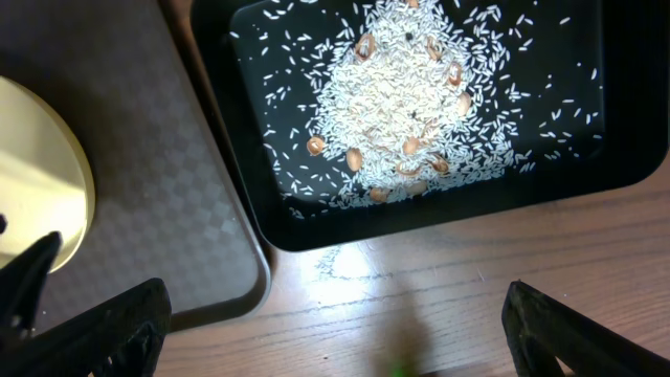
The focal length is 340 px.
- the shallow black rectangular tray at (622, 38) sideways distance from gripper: 18.6 cm to the right
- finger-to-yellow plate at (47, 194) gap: 32.3 cm
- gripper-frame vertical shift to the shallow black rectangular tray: 6.8 cm up
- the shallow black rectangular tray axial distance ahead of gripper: 16.6 cm
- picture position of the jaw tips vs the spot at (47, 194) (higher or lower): lower
